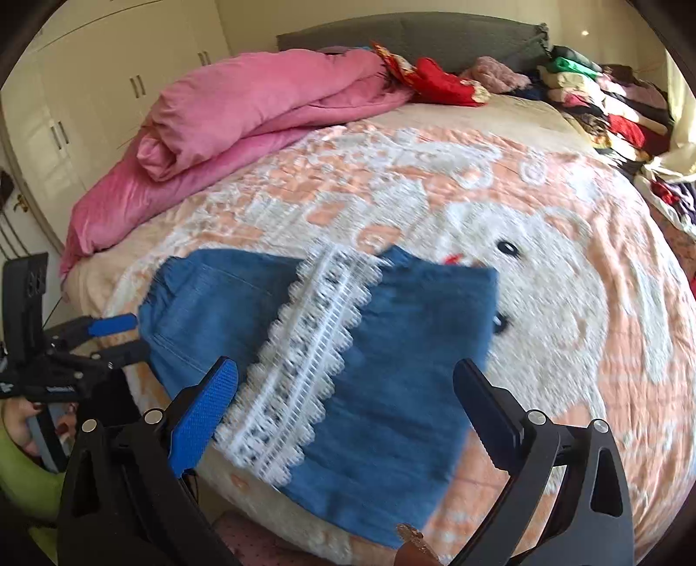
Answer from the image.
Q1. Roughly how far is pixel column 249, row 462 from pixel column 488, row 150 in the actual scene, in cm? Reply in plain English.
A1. The real-world distance between pixel column 249, row 462 and pixel column 488, row 150 is approximately 62.7 cm.

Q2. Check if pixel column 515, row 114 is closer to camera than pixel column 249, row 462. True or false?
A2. false

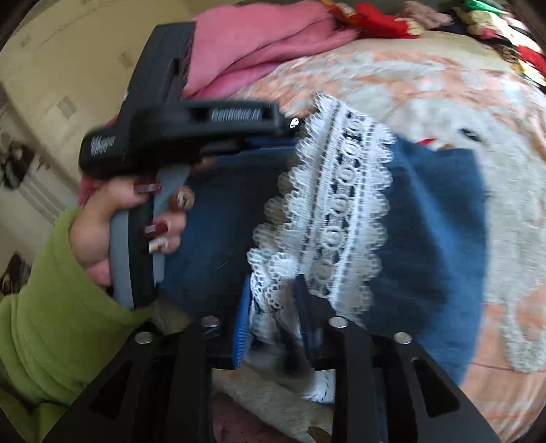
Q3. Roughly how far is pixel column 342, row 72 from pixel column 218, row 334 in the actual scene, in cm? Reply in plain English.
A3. The real-world distance between pixel column 342, row 72 and pixel column 218, row 334 is approximately 51.7 cm.

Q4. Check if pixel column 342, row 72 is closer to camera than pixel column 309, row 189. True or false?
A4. false

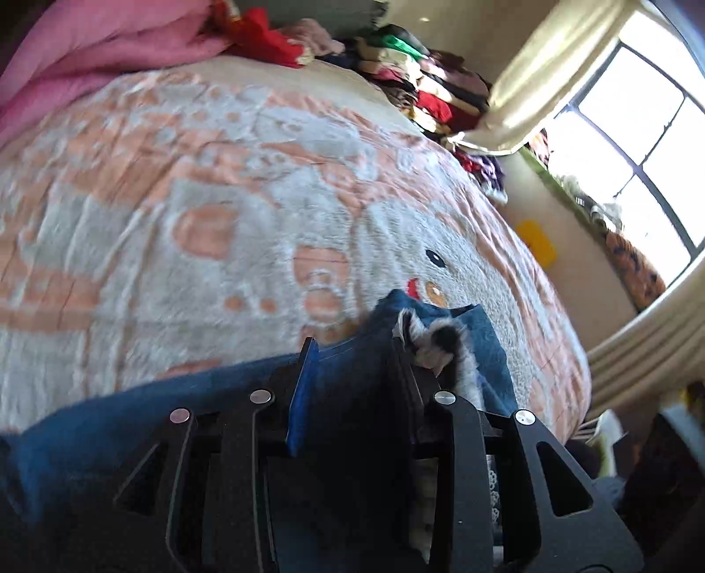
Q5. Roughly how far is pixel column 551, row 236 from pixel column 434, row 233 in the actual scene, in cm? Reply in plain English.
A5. The real-world distance between pixel column 551, row 236 and pixel column 434, row 233 is approximately 153.5 cm.

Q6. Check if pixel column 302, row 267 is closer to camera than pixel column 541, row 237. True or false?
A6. true

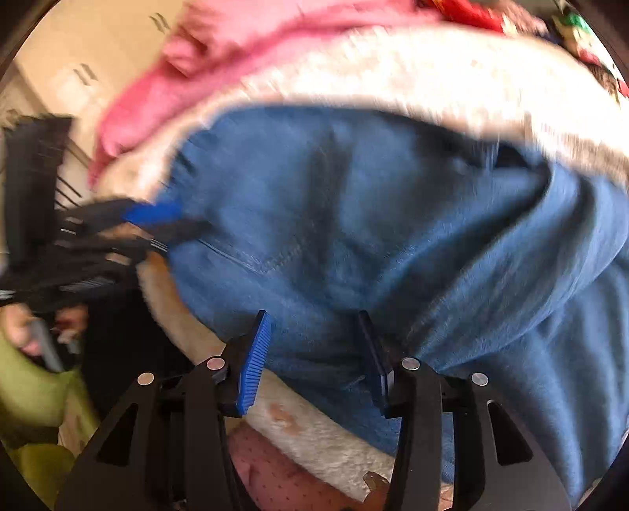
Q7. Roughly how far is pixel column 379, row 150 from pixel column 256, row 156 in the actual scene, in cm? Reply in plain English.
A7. The real-world distance between pixel column 379, row 150 and pixel column 256, row 156 is approximately 8.5 cm.

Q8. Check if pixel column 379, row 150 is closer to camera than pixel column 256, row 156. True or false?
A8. true

